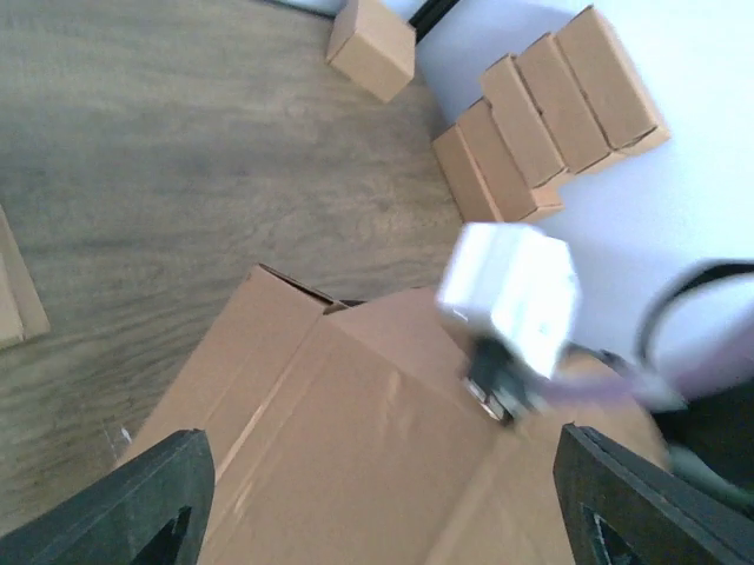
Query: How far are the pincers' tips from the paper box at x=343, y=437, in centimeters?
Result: Approx. 8.6 centimetres
